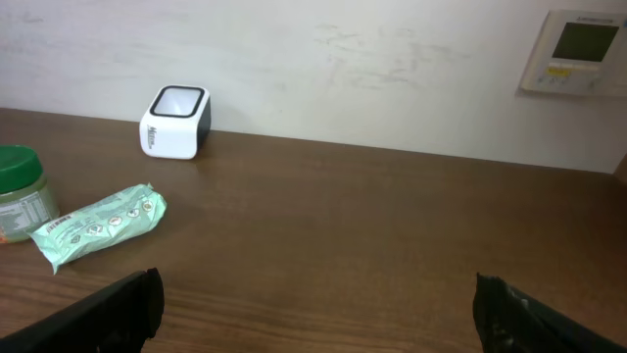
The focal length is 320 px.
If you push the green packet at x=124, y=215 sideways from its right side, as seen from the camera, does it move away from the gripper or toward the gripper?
away from the gripper
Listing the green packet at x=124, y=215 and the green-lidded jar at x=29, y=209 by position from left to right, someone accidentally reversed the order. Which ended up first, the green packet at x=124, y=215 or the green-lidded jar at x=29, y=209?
the green packet
